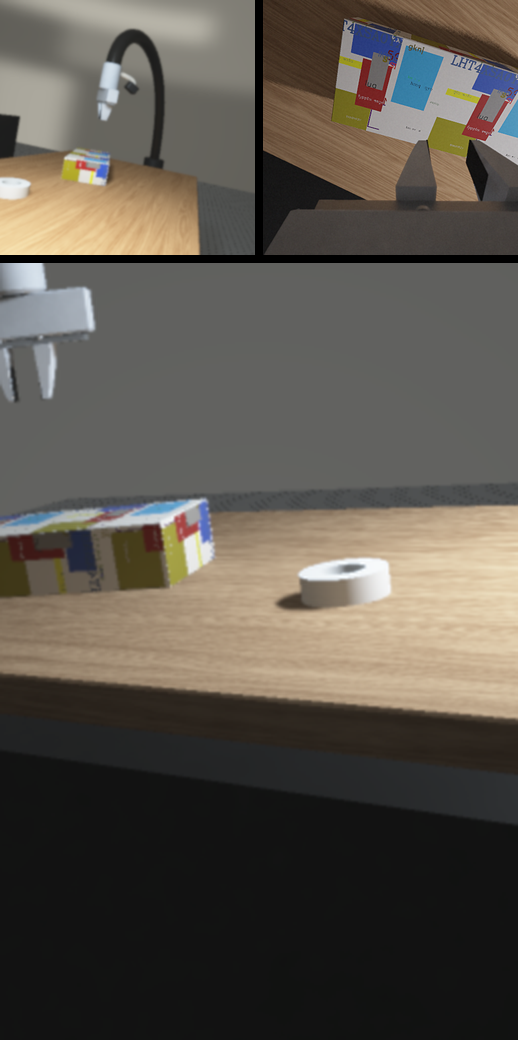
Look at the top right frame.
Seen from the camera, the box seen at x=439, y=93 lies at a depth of 20.0 cm.
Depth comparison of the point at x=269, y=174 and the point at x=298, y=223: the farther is the point at x=269, y=174.
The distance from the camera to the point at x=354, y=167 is 32.8 cm.
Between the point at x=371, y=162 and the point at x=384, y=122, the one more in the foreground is the point at x=384, y=122.
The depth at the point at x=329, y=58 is 24.7 cm.
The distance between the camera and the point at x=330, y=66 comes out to 25.2 cm.
